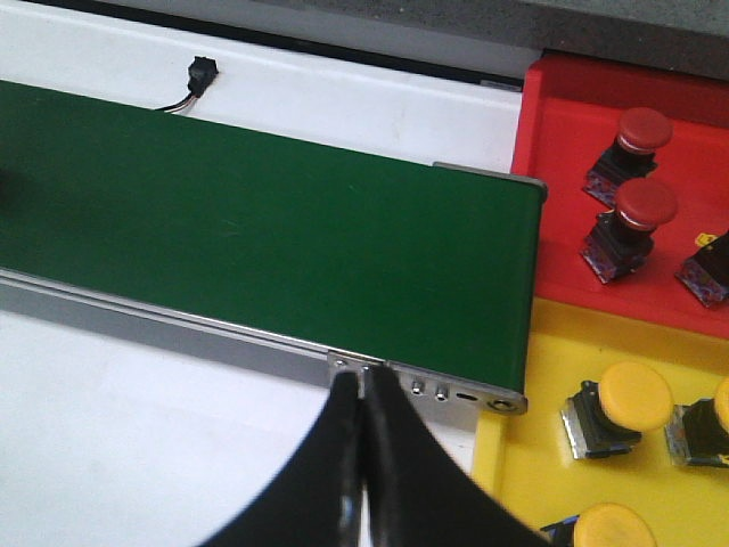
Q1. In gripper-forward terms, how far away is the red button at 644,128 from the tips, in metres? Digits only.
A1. 0.307

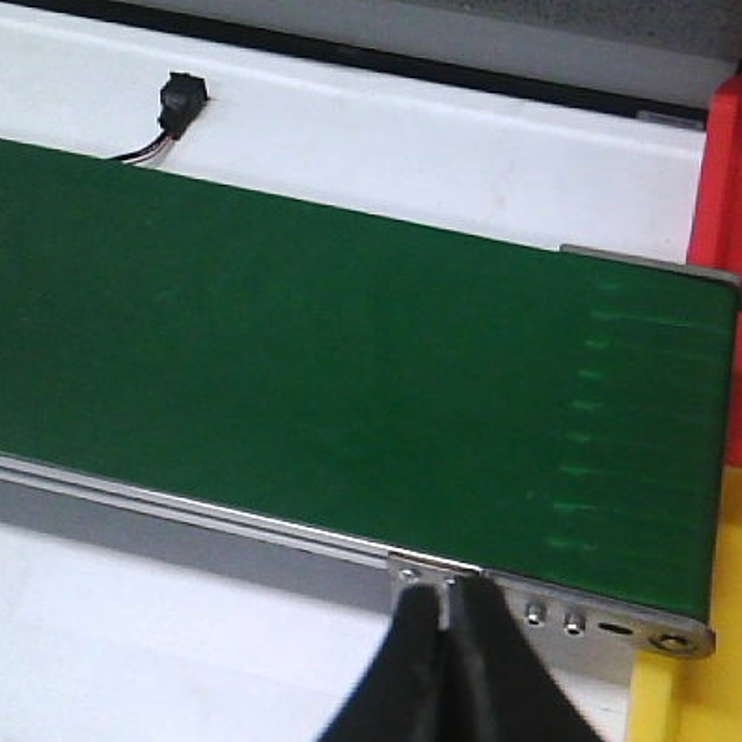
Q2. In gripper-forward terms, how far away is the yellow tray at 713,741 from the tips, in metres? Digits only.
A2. 0.184

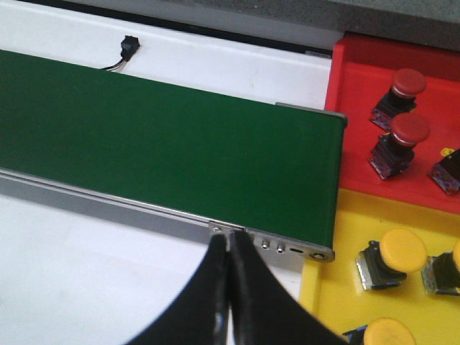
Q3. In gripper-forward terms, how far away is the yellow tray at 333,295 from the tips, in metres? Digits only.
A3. 0.183

